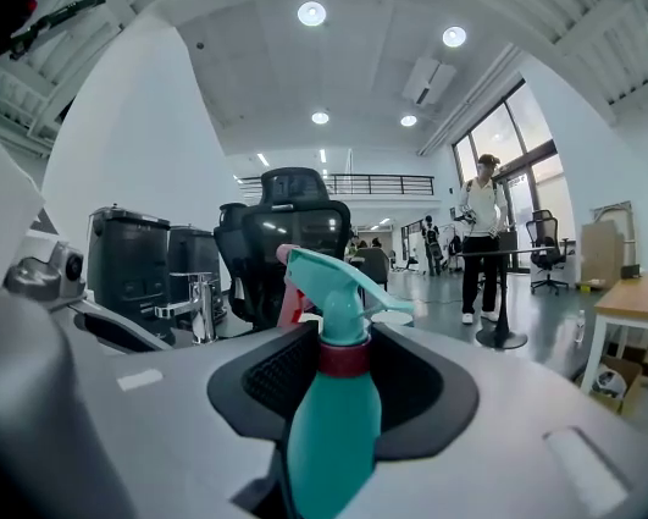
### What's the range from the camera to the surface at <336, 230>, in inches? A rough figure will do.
Estimated at 31 inches.

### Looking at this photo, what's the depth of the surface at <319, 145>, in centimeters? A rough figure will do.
Around 582 centimeters.

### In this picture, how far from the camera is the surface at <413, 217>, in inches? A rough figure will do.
The surface at <413, 217> sits about 252 inches away.

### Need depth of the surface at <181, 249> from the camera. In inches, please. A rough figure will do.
It's roughly 64 inches from the lens.

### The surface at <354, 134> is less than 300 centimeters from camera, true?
No

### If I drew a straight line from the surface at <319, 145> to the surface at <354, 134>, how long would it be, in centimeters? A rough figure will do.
They're about 132 centimeters apart.

